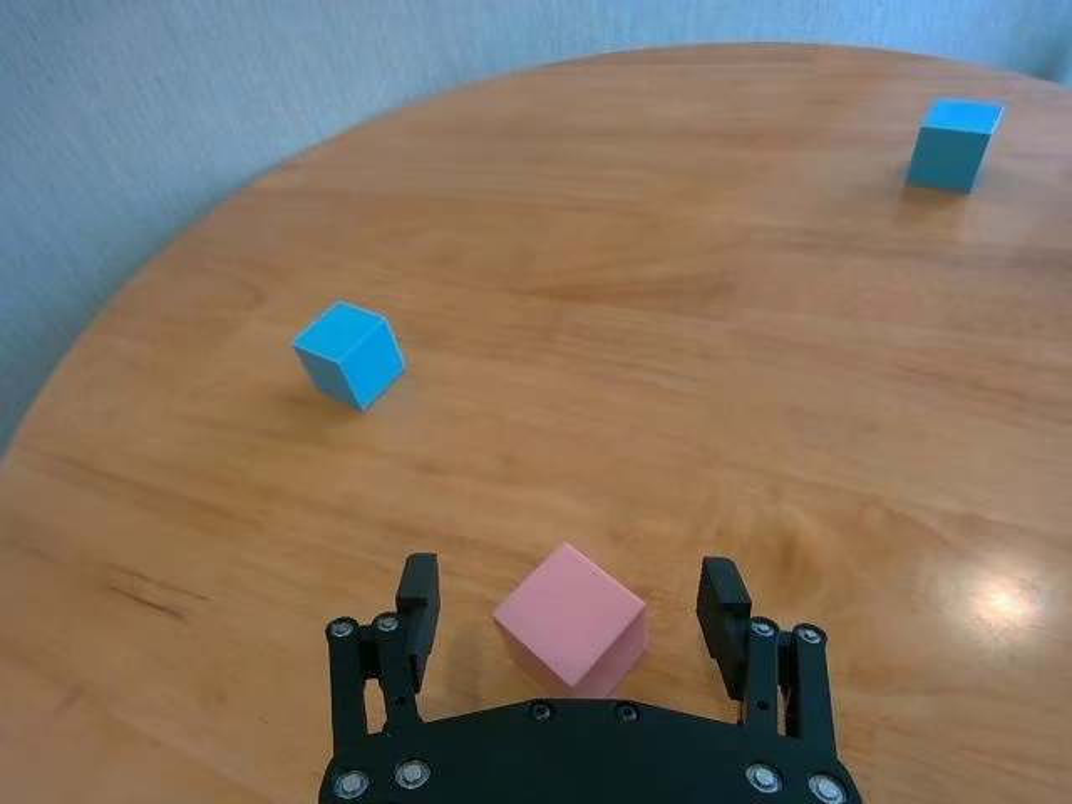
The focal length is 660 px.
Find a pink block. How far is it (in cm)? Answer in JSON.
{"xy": [572, 623], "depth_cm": 17.1}
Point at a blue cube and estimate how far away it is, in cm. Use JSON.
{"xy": [347, 350], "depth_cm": 26.8}
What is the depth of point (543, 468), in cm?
24.9
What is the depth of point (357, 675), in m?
0.134
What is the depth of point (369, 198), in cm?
41.6
